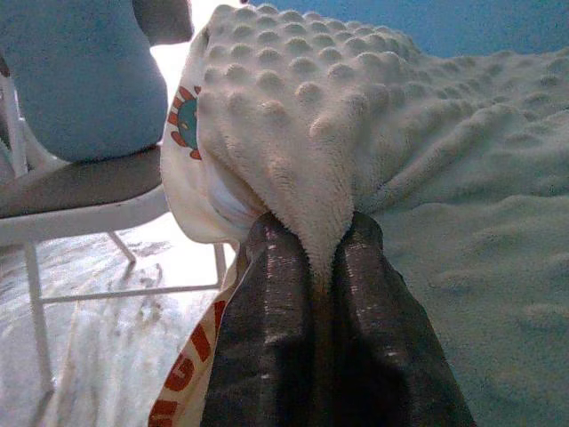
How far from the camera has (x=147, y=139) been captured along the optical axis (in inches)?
27.33

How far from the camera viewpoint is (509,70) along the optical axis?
172 mm

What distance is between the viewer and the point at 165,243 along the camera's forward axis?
45.18 inches

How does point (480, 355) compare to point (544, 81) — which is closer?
point (480, 355)

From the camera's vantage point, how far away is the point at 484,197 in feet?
0.361

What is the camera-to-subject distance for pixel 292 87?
0.110 meters

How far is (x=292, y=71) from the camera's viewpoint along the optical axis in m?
0.118

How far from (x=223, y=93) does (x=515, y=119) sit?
0.103 meters

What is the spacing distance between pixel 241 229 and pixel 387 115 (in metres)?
0.058

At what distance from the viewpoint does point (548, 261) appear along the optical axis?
88 millimetres

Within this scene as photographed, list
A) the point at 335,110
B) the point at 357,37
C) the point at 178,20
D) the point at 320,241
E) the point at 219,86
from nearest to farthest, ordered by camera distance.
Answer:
the point at 320,241 < the point at 335,110 < the point at 219,86 < the point at 357,37 < the point at 178,20

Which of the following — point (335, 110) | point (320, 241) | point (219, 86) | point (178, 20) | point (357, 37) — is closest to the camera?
point (320, 241)

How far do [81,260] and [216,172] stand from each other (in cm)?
123.8

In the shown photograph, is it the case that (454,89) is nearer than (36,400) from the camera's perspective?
Yes

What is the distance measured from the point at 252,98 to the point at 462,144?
6.8cm

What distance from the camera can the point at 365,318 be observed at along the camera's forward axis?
60 mm

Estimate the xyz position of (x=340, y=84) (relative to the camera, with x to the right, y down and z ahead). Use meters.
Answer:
(0.016, -0.040, 0.113)

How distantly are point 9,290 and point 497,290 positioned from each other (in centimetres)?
135.1

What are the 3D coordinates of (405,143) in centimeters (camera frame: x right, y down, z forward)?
(3.6, -2.1, 11.1)

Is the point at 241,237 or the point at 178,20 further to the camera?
the point at 178,20

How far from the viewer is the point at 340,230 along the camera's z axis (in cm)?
7.8

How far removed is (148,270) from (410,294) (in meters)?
1.073

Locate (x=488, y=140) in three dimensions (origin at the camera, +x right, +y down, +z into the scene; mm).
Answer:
(67, -24, 121)
